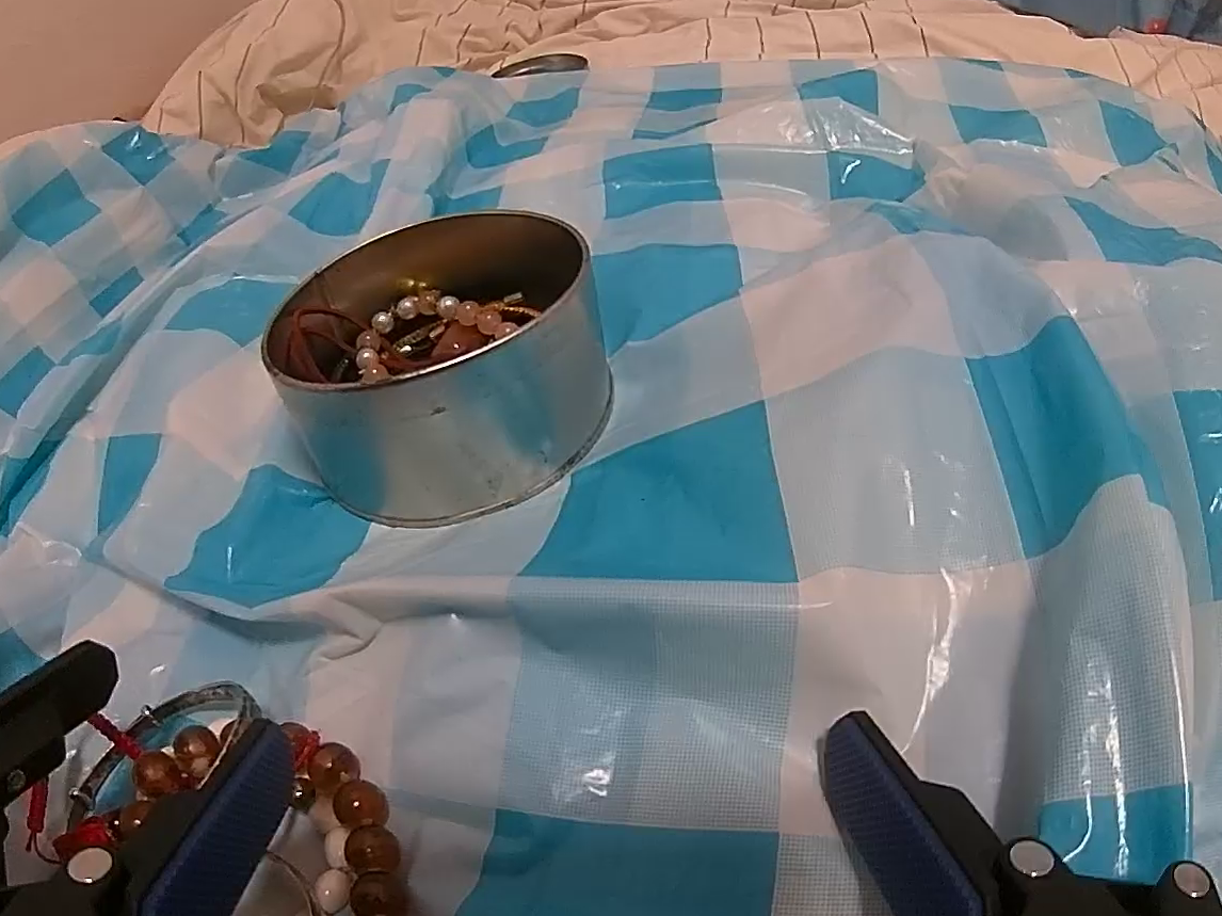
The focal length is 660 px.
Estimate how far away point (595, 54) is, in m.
0.524
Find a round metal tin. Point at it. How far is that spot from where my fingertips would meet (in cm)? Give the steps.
Where the fingertips would meet: at (565, 725), depth ≈ 12.9 cm
Round metal tin: at (450, 459), depth ≈ 16.3 cm
Ahead = object depth - fingertip depth = 16.3 - 12.9 = 3.4 cm
Right of the fingertips ≈ -2.9 cm
Down from the fingertips ≈ -5.8 cm
Total distance = √(ahead² + right² + down²) = √(3.4² + (-2.9)² + (-5.8)²) = 7.3 cm
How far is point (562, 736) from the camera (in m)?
0.127
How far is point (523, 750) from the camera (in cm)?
12.8
